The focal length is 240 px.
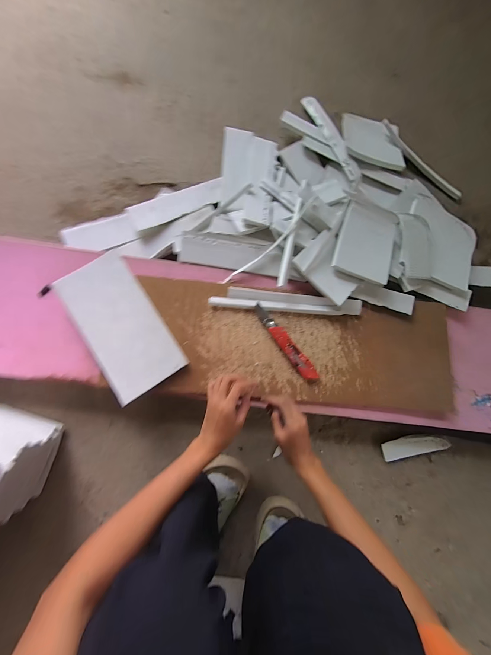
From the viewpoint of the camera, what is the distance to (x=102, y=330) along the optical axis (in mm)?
441

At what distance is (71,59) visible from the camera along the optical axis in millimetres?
643

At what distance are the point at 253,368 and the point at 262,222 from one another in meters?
0.31

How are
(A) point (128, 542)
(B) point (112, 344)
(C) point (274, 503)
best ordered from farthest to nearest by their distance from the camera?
(C) point (274, 503) → (B) point (112, 344) → (A) point (128, 542)

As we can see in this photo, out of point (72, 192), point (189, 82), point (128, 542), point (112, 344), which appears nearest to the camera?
point (128, 542)

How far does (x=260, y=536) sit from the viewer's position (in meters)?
0.47

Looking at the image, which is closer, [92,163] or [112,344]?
[112,344]

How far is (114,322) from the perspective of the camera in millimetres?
447

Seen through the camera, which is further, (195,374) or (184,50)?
(184,50)

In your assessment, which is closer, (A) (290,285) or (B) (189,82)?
(A) (290,285)

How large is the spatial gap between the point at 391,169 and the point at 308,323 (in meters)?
0.45

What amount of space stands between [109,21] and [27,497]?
1.18 meters

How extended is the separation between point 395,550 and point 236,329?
0.59 metres

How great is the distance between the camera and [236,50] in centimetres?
69.0

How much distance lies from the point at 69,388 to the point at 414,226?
0.80 metres

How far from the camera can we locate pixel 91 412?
1.626ft

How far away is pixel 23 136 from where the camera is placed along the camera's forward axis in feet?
1.99

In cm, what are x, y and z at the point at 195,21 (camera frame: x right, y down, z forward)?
(-13.8, -84.6, 66.0)

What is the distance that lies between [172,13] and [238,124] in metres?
0.39

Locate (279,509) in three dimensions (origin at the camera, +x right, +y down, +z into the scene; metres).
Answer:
(0.068, 0.367, 0.483)

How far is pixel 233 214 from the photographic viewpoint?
519 mm

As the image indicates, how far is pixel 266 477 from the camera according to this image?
1.715ft

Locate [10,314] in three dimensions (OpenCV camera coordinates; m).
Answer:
(-0.485, -0.026, 0.492)
